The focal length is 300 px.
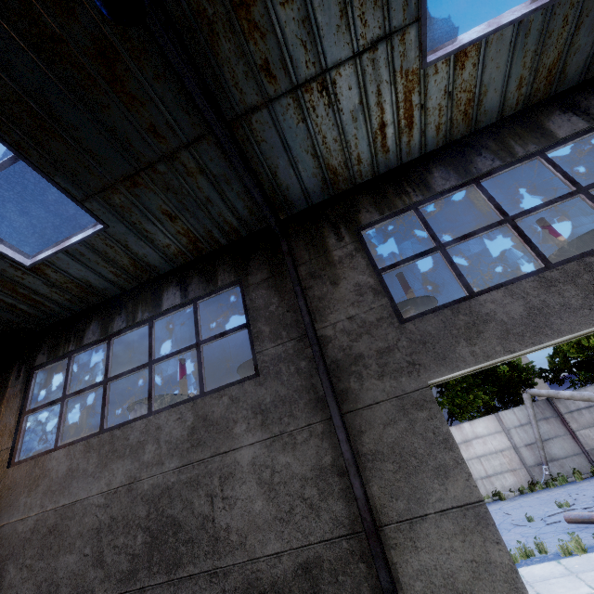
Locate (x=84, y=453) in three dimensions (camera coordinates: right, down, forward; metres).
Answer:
(-3.87, 2.85, 5.42)

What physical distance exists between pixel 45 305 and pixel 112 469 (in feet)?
13.8

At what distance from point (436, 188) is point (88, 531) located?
27.0 ft

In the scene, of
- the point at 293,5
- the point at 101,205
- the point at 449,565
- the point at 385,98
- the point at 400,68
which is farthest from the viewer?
the point at 101,205

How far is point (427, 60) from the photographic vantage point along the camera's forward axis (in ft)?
15.0

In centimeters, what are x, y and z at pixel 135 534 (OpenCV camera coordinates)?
(-246, 360, 450)

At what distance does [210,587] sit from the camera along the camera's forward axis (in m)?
3.89

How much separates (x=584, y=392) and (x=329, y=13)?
68.0ft

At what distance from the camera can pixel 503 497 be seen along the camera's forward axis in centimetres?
1475

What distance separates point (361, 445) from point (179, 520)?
9.58ft

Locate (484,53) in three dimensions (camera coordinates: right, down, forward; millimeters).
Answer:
(2937, -3826, 4664)

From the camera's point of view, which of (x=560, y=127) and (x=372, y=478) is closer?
(x=372, y=478)

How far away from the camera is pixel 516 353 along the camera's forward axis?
391 cm

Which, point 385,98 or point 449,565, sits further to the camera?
point 385,98

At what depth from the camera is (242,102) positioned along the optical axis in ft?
14.8

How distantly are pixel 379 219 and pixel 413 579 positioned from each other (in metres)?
5.14

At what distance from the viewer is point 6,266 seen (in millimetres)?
5848

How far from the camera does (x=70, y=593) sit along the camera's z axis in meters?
4.44

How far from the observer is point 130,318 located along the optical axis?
6539 mm

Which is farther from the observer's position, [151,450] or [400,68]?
[151,450]

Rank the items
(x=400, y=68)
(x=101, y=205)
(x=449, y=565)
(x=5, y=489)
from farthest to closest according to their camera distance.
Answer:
1. (x=5, y=489)
2. (x=101, y=205)
3. (x=400, y=68)
4. (x=449, y=565)

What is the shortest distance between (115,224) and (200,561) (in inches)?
222

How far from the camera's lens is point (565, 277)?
4.09m
